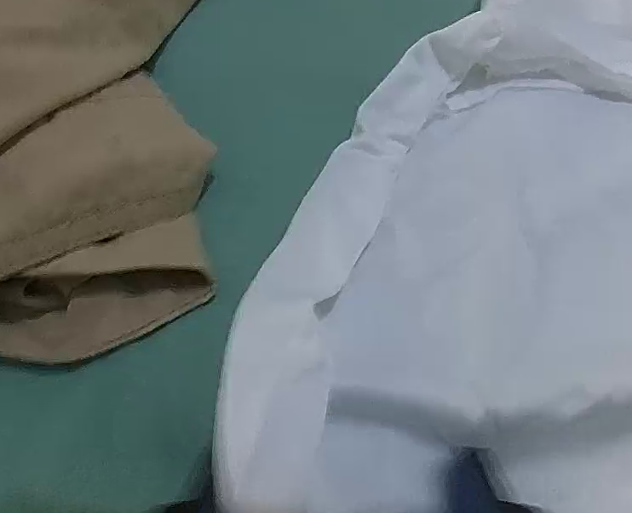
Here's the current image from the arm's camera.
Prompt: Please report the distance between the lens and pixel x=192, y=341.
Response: 128 mm

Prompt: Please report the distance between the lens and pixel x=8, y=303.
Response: 116 mm

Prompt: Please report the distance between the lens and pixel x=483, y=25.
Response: 172 mm

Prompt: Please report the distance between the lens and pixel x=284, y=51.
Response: 191 mm

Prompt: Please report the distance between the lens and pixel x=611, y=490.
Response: 107 mm

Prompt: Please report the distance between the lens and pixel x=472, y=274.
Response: 135 mm

